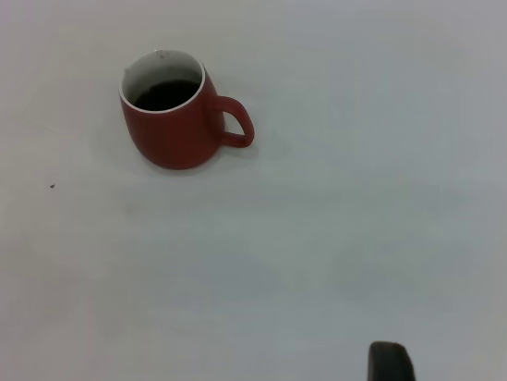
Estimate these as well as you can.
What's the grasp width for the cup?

9.2cm

